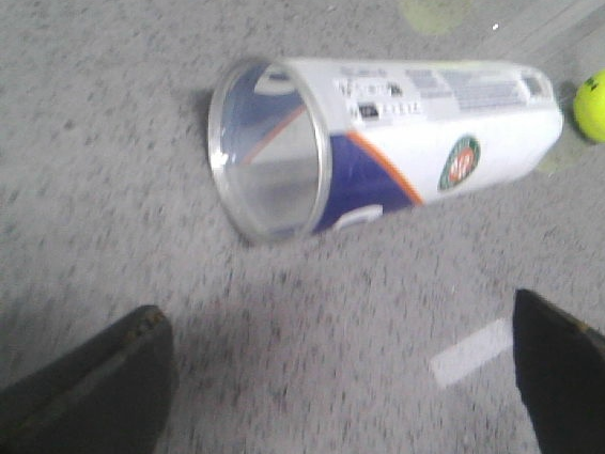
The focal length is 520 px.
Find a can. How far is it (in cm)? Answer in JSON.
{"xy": [324, 144], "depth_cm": 18.6}
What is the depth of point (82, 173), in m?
0.202
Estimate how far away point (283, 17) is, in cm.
30.4
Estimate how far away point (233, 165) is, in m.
0.244
